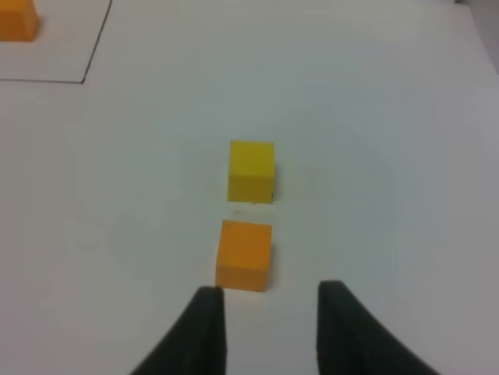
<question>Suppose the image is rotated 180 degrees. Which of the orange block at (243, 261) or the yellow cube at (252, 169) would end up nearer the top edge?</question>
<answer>the orange block</answer>
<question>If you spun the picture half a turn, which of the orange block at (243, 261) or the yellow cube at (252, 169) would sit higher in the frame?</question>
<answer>the orange block</answer>
